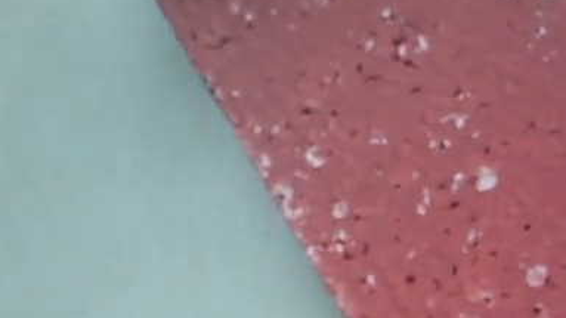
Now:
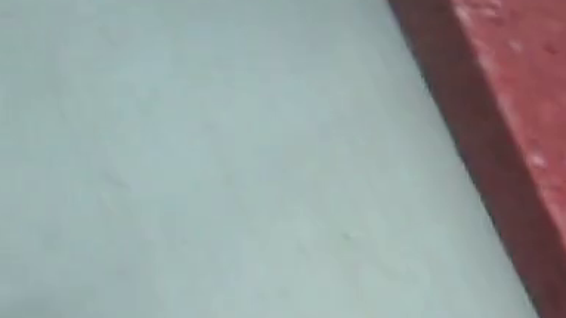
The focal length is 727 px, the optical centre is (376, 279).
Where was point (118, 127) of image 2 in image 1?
out of view
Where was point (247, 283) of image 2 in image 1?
out of view
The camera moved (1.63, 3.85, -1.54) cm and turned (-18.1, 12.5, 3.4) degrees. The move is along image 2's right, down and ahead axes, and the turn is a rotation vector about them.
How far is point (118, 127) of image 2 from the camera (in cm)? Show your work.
Match in image 1: out of view, so can't triangulate
Depth by eye: about 17.6 cm
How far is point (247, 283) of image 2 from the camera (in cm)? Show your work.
Match in image 1: out of view, so can't triangulate
Depth by eye: about 18.1 cm
